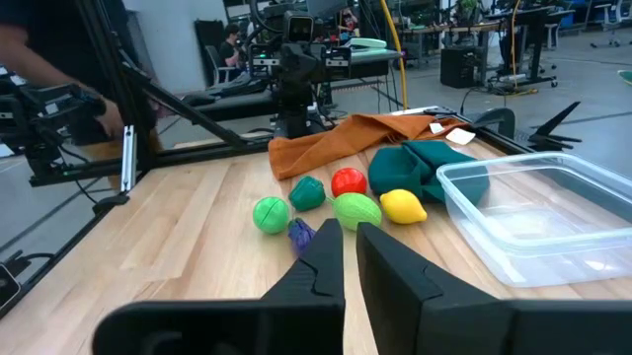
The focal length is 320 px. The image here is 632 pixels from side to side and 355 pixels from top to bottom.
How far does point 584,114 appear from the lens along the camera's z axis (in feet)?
10.432

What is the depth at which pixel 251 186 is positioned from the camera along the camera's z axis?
1.938 feet

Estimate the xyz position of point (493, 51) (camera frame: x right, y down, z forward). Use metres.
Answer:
(2.734, -1.950, 4.799)

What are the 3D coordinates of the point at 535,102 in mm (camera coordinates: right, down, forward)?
(2630, -925, 3736)

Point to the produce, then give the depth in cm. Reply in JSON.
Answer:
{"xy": [356, 209], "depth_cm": 39.4}

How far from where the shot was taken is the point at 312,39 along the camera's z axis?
0.572 m

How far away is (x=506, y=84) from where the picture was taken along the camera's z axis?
4.355m

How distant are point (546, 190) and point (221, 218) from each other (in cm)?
47.9

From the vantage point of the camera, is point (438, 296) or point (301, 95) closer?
point (438, 296)

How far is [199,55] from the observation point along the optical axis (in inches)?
204.27

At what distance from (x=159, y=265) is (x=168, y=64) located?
18.528 feet

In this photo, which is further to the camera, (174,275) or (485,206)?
(485,206)

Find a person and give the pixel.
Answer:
(59, 59)

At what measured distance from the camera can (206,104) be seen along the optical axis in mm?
1068

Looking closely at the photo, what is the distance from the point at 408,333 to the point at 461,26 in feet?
17.961

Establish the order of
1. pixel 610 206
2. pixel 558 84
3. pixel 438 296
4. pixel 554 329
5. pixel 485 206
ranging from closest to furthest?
pixel 554 329 → pixel 438 296 → pixel 610 206 → pixel 485 206 → pixel 558 84

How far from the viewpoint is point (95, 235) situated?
504mm

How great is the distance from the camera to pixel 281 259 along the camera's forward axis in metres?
0.389

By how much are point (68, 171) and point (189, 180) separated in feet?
1.175
